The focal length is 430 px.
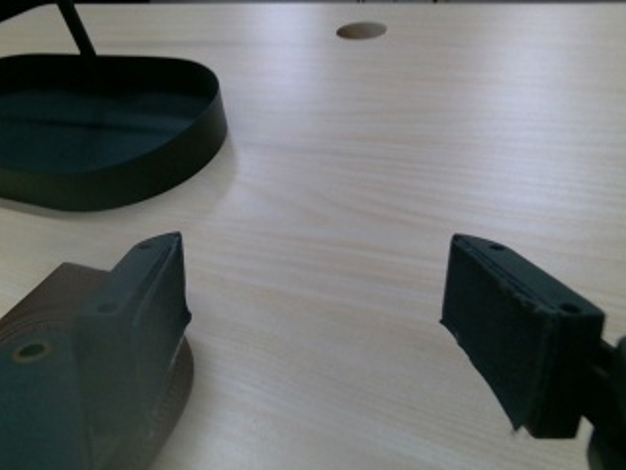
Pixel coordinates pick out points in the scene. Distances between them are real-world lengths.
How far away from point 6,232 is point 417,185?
0.802ft

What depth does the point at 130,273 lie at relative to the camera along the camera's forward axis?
0.080 meters

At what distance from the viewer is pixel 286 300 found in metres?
0.194

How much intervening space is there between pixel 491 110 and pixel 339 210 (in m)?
0.140

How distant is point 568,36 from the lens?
36.7 cm

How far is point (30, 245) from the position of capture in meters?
0.230

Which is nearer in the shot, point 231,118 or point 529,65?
point 231,118

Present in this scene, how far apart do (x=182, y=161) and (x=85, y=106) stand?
6.36 inches

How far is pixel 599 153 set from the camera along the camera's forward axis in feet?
0.835

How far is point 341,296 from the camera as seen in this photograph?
0.195 m

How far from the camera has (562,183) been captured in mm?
239

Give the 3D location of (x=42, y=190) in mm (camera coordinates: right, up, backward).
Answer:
(-163, 26, -241)

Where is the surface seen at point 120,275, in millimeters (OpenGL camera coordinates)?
(-37, -8, -79)

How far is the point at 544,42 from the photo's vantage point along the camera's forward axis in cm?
36.4

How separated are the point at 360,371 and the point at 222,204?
127mm

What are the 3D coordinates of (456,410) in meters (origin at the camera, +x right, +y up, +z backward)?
(0.051, -0.063, -0.156)

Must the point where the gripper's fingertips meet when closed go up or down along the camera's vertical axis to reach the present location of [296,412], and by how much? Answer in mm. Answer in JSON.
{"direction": "down", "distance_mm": 59}

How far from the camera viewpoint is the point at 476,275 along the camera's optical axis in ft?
0.284

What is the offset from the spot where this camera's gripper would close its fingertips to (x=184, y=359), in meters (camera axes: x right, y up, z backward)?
(-0.048, -0.041, -0.046)

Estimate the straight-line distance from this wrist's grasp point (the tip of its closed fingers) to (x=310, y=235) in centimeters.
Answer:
11.1

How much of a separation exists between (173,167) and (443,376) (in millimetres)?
186

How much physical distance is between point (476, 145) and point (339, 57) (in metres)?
0.167

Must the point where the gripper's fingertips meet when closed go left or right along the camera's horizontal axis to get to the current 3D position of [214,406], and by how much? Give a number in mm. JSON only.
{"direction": "left", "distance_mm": 37}

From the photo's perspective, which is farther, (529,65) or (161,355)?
(529,65)

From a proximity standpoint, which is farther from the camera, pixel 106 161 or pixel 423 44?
pixel 423 44

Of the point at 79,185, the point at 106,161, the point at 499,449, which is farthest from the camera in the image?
the point at 106,161

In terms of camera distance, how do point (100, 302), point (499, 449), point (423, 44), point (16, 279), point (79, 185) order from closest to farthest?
point (100, 302), point (499, 449), point (16, 279), point (79, 185), point (423, 44)
